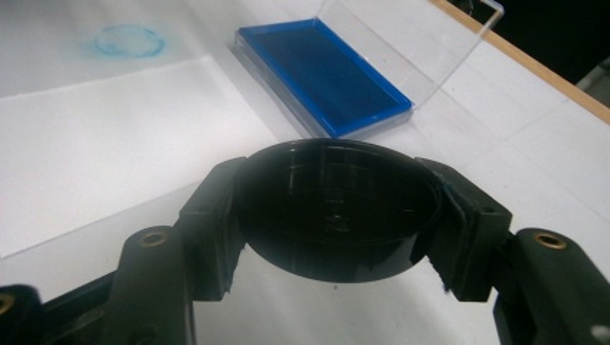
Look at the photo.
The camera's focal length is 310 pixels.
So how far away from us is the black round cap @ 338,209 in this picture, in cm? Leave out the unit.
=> 8.7
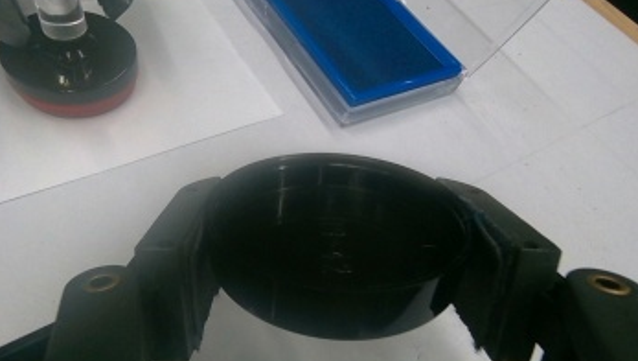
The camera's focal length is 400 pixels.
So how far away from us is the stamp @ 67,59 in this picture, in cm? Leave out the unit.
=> 15.1
